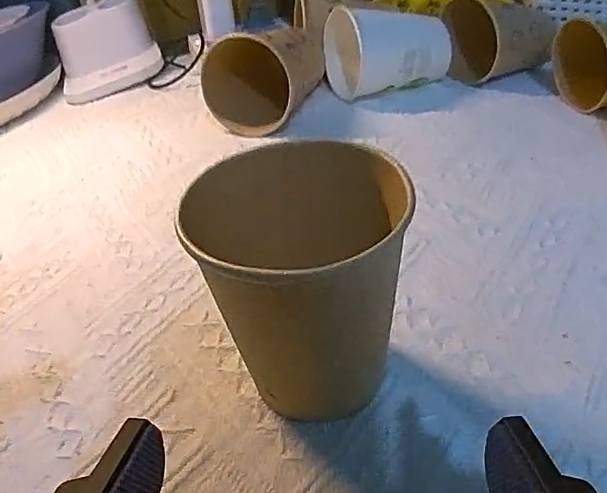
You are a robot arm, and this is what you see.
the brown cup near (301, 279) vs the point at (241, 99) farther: The point at (241, 99)
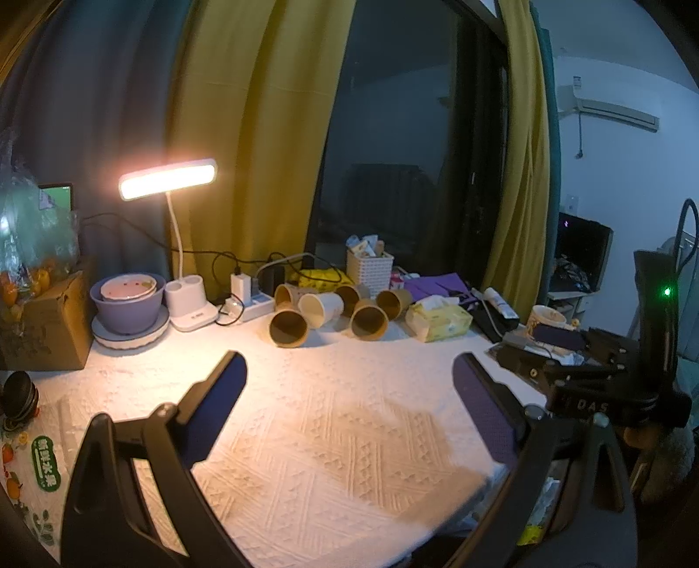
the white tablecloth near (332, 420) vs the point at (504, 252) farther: The point at (504, 252)
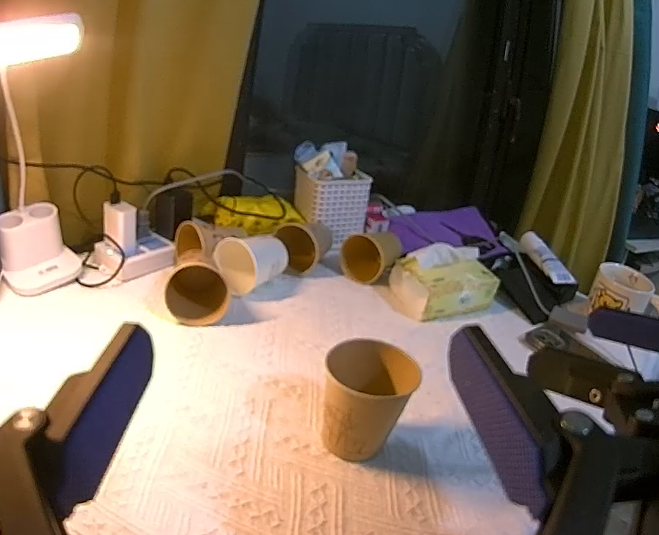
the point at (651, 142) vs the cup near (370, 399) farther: The point at (651, 142)
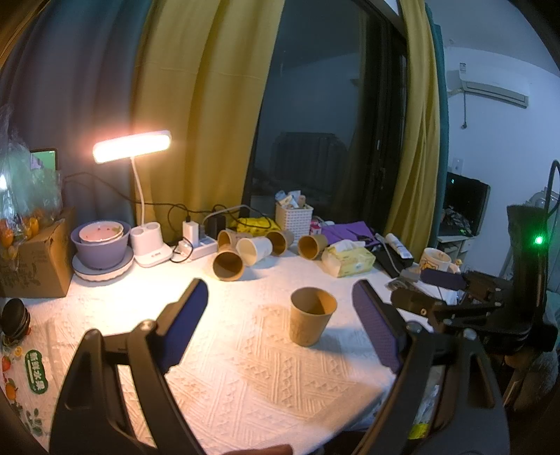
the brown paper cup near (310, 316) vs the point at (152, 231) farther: The point at (152, 231)
